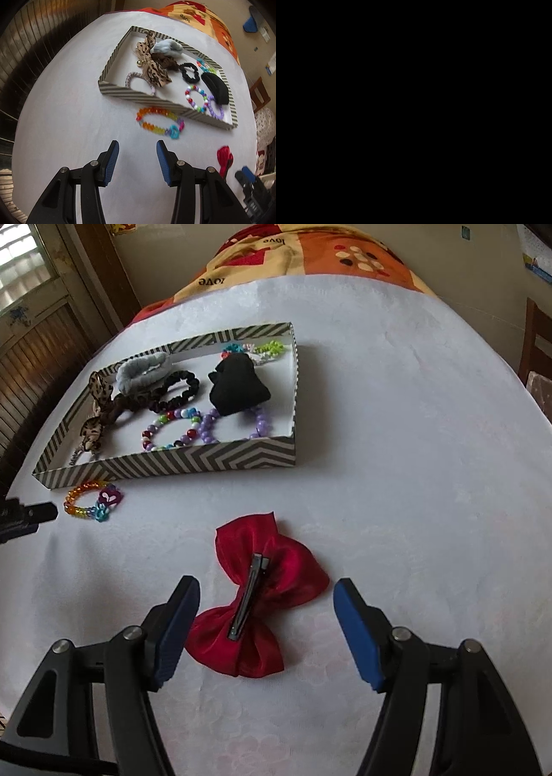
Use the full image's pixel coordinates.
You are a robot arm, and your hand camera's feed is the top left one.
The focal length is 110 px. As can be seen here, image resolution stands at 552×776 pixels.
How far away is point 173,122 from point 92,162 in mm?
146

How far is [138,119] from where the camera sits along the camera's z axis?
165 mm

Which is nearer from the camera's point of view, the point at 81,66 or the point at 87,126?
the point at 87,126

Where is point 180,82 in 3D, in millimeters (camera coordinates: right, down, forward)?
(95, -75, 218)

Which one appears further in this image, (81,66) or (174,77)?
(174,77)

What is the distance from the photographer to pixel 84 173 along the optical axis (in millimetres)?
62

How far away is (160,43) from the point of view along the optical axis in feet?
0.666

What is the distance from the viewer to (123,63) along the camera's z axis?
19.9 cm

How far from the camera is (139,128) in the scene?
0.165 m

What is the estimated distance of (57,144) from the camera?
0.128 meters

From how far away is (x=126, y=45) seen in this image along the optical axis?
0.216 metres

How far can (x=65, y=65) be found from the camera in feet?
0.568

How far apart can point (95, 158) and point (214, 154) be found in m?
0.235

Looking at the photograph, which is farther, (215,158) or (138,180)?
(215,158)

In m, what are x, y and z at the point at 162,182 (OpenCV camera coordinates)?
(0.040, 0.107, 0.144)

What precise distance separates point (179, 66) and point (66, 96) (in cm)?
24.7

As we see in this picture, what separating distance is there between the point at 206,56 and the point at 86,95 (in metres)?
0.358
